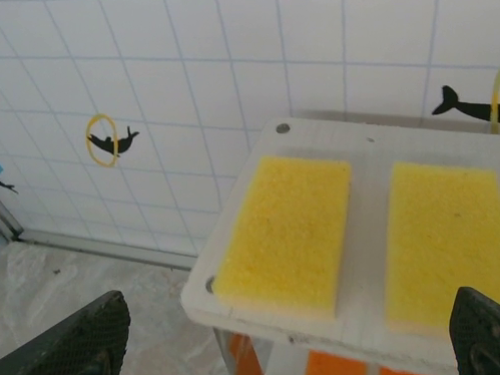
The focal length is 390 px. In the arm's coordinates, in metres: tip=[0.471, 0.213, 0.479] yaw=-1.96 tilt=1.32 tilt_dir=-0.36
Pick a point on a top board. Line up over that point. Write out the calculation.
Top board: at (367, 215)
Going straight down, the gripper lands: below the image
Offset right in the image ≈ 0.042 m
Offset up in the image ≈ 0.135 m
Image right, in the arm's axes = (cos(yaw), sin(yaw)) = (cos(-1.96), sin(-1.96)) = (-0.379, -0.925)
Image up, in the arm's axes = (-sin(yaw), cos(yaw)) = (0.925, -0.379)
Move = offset right × image right + offset up × image up = 0.042 × (-0.379, -0.925) + 0.135 × (0.925, -0.379) = (0.109, -0.090) m
New position = tip + move = (0.471, 0.213) + (0.109, -0.090) = (0.580, 0.123) m
Distance to move = √(0.109² + (-0.090)²) = 0.141 m
Lined up before the move (within 0.02 m)? 0.141 ≥ 0.02, so no
